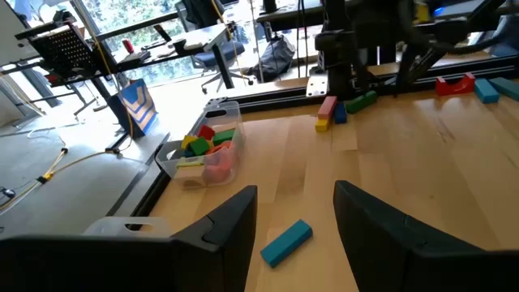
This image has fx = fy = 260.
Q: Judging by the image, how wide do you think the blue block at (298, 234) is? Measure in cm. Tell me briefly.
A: To fit around the blue block at (298, 234), the fingers should spread 2.5 cm.
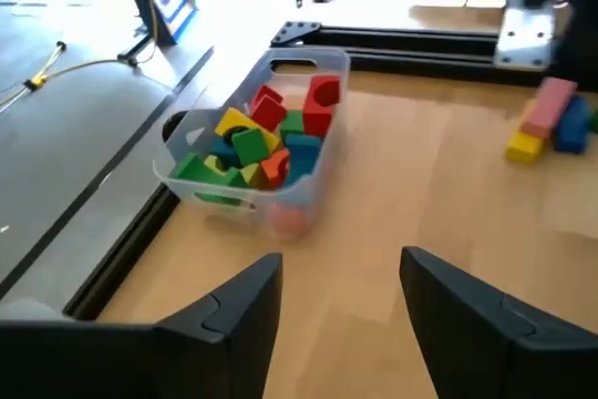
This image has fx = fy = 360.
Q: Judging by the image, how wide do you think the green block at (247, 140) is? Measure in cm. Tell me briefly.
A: To fit around the green block at (247, 140), the fingers should spread 2.9 cm.
